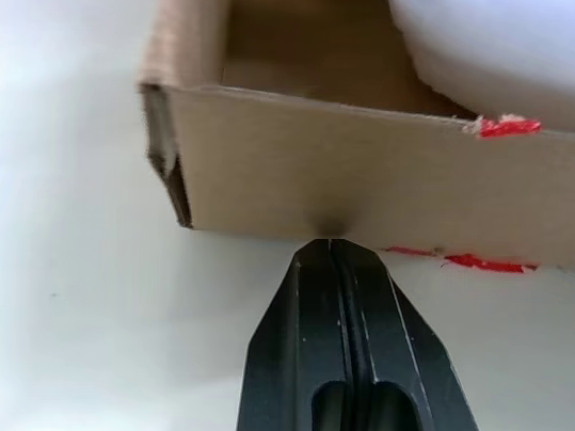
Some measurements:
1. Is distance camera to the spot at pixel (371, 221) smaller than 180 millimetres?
Yep
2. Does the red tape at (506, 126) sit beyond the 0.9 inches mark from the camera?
Yep
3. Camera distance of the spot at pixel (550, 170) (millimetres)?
60 millimetres
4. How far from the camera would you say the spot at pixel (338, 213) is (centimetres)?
8.4 centimetres
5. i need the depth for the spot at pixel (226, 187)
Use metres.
0.076 metres
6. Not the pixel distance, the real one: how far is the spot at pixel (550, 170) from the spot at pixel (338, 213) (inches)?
1.5 inches
